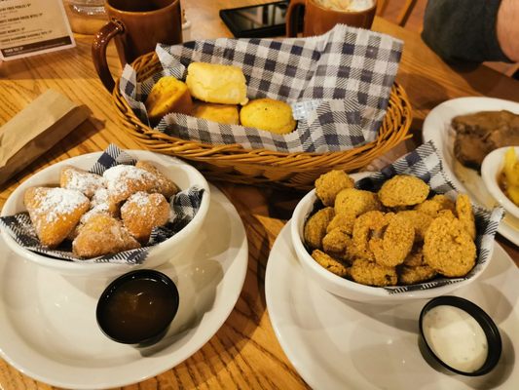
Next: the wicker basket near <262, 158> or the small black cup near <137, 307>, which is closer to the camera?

the small black cup

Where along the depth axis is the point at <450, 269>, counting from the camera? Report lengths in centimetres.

33.9 cm

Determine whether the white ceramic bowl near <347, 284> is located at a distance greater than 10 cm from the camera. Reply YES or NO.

YES

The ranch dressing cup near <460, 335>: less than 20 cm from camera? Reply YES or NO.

NO

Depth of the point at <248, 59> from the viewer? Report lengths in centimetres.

52.7 cm

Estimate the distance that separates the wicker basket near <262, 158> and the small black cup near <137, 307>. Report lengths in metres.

0.157 m

